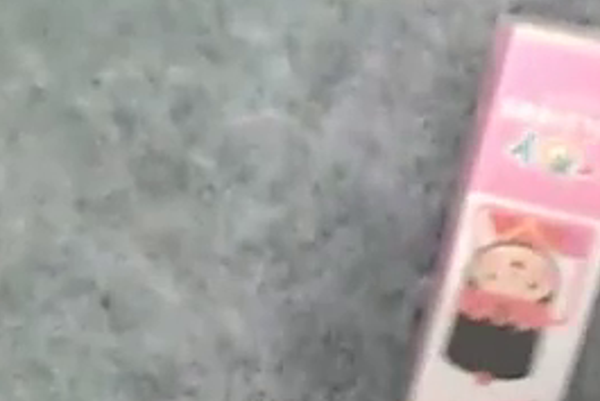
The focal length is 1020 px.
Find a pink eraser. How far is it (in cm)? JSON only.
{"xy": [569, 96], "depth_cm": 10.5}
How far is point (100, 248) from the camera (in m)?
0.12
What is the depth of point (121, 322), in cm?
12.4
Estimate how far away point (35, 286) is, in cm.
12.3
